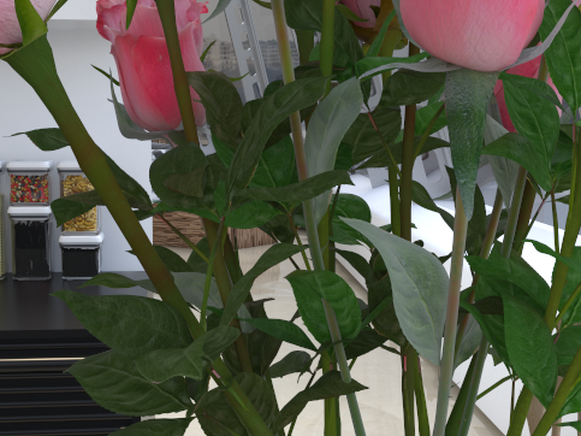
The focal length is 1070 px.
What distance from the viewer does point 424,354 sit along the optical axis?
0.36 m

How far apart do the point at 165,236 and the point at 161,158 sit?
10047 mm

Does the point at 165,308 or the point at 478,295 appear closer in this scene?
the point at 165,308

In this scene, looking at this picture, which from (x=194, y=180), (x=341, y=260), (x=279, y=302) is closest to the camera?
(x=194, y=180)

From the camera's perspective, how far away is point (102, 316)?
349 mm

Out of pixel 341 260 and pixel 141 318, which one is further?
pixel 341 260

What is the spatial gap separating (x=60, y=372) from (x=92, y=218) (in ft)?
2.28

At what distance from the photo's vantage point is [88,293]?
104 inches

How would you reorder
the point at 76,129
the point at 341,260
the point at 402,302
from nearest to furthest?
the point at 76,129 → the point at 402,302 → the point at 341,260

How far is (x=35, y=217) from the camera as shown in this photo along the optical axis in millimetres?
2824

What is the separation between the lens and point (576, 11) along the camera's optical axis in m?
0.38

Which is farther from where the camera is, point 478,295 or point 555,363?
point 478,295

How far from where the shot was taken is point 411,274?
1.19 feet

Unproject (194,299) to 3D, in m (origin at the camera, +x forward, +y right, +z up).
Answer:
(0.50, -0.04, -0.04)

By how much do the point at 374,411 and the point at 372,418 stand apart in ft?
0.37

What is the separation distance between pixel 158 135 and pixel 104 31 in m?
0.10

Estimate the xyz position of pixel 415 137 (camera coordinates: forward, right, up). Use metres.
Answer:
(0.51, 0.06, 0.04)

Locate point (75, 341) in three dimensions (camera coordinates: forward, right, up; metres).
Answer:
(2.23, -0.45, -0.26)

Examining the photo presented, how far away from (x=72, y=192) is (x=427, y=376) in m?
2.88

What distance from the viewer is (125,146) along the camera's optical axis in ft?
9.82

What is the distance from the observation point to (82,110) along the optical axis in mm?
2972

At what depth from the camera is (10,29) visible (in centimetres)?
31

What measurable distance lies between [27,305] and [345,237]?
6.73 feet
